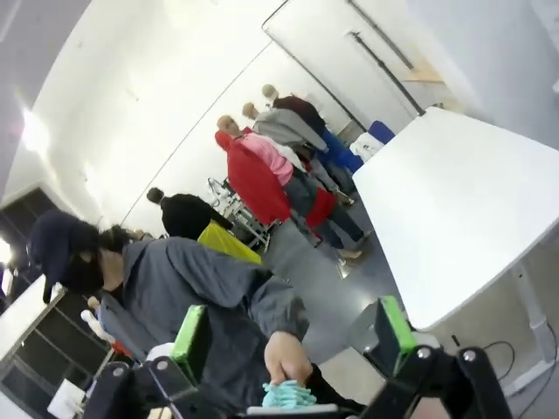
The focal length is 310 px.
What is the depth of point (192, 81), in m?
3.779
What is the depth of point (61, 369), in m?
5.072
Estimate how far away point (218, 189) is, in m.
4.693
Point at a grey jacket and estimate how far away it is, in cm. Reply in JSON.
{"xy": [282, 126], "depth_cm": 303.5}
